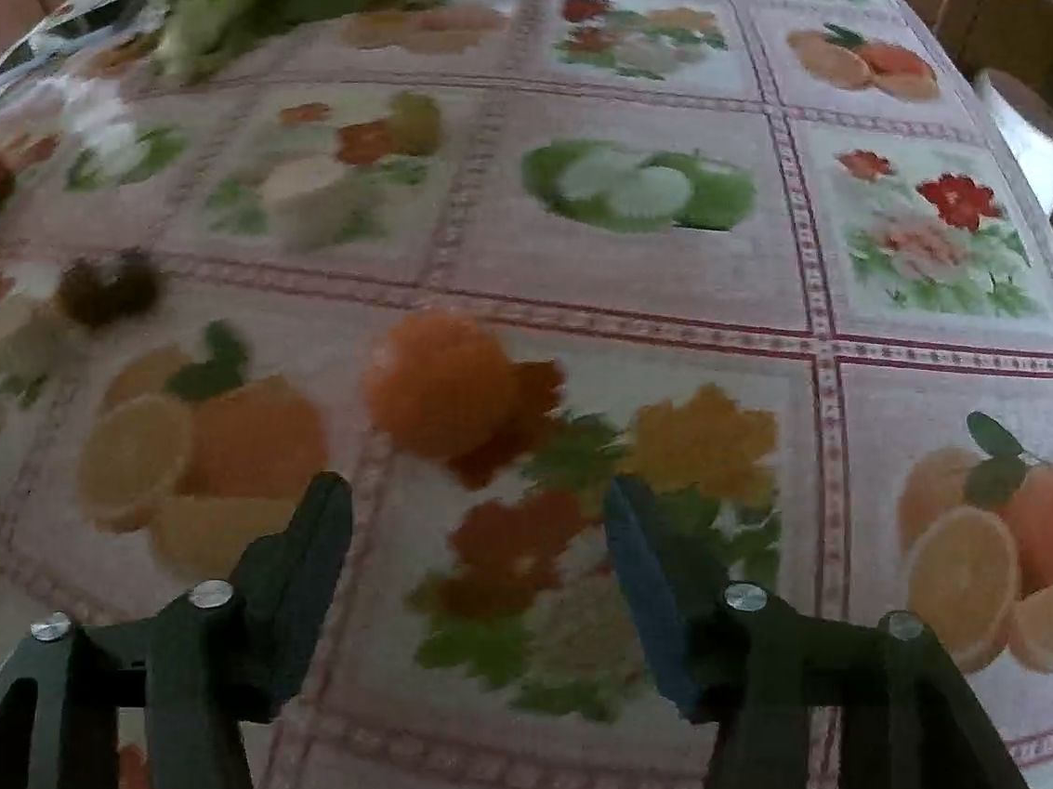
For the orange seen at (438, 382), the width is 0.03 m.
In the depth comparison of the fruit-print cloth seen at (711, 185) and the orange seen at (438, 382), the closer one is the orange.
distance from the fruit-print cloth seen at (711, 185) to the orange seen at (438, 382) is roughly 0.13 m
